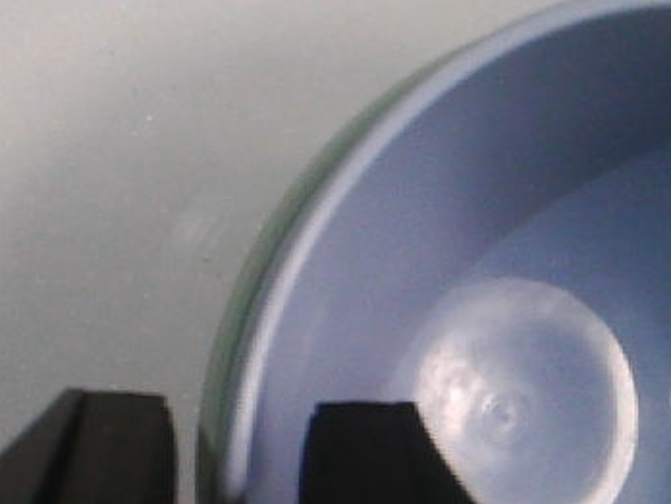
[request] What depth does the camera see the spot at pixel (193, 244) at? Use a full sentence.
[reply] The distance between the lens and the spot at pixel (193, 244) is 18.7 centimeters.
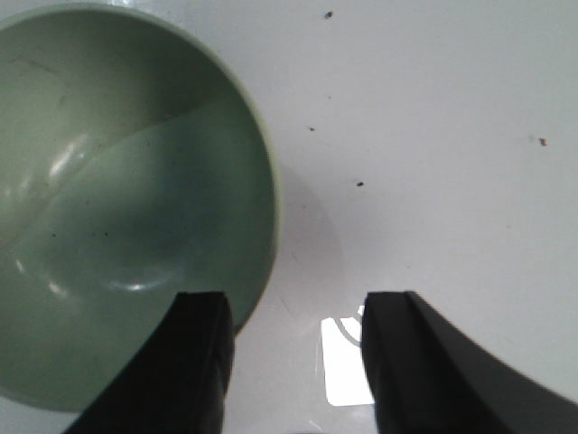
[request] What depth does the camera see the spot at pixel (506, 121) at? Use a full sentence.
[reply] The distance between the lens and the spot at pixel (506, 121) is 21.1 centimeters.
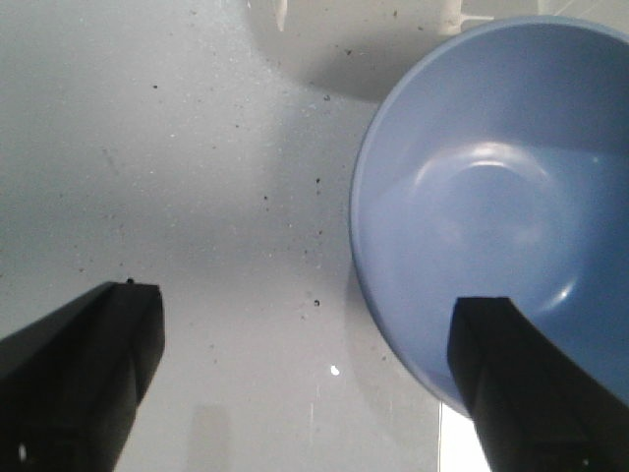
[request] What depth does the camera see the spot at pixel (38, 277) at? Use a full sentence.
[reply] The distance between the lens and the spot at pixel (38, 277) is 20.0 centimeters.
